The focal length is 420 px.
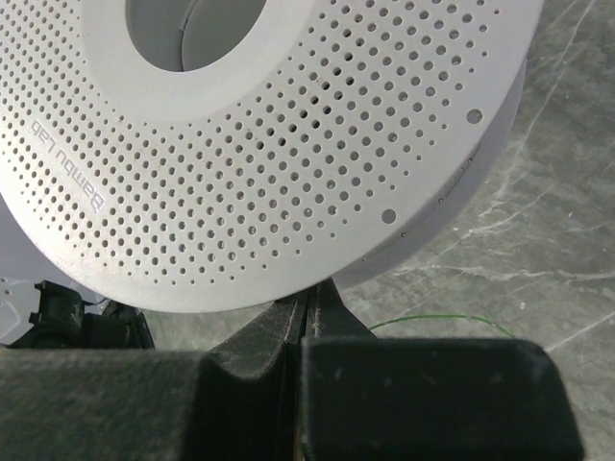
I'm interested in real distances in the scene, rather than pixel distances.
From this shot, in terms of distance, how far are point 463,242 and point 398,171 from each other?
0.877 feet

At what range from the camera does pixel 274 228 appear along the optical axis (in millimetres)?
110

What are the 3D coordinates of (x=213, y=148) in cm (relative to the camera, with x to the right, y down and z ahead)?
(-2.6, -2.3, 11.7)

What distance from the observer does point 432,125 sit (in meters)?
0.097

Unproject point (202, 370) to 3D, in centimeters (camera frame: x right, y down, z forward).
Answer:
(-0.9, 1.2, 3.6)

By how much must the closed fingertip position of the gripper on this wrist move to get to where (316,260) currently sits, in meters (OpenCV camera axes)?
(0.000, -0.010, -0.045)

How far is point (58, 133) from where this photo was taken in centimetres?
14.0

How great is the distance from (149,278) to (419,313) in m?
0.271

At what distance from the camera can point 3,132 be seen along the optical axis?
150mm

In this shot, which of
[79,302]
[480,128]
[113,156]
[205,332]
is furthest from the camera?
[79,302]

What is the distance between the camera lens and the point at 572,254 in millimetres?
285

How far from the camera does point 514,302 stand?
29.9 cm

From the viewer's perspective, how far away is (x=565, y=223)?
29.4cm

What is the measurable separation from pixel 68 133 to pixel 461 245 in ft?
0.964

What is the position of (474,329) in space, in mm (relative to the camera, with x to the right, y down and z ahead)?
(128, 76, 312)

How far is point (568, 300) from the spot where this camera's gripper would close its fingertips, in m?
0.220

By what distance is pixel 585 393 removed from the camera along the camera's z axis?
0.827 ft

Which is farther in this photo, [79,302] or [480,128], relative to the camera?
[79,302]

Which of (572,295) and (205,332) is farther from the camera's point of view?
(205,332)

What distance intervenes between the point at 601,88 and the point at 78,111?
356mm

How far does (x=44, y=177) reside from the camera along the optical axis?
5.50 inches

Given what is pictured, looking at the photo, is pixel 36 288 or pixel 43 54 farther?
pixel 36 288

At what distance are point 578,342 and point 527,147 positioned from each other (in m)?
0.159

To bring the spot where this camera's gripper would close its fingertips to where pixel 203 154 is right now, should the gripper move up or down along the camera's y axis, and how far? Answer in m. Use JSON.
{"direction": "up", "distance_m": 0.040}

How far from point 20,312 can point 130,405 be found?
57.1 cm

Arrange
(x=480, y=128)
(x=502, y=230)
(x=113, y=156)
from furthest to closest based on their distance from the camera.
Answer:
(x=502, y=230) > (x=113, y=156) > (x=480, y=128)

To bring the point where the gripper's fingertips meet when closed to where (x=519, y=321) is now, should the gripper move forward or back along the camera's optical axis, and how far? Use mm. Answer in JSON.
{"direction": "forward", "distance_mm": 143}
